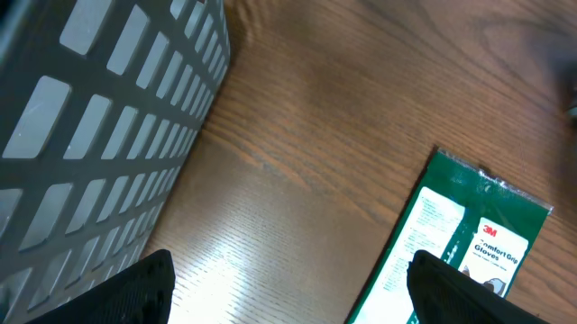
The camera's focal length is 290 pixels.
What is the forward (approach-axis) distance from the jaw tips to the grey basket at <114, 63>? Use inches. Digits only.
1.7
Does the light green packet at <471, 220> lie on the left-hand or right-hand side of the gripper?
right
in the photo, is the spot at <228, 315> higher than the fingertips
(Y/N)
N
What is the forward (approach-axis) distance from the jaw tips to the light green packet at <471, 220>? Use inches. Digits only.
7.2
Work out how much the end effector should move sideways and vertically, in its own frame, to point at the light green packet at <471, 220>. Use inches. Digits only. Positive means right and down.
(7.7, 4.8)
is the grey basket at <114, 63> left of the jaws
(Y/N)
Y
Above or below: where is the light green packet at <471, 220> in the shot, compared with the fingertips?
above
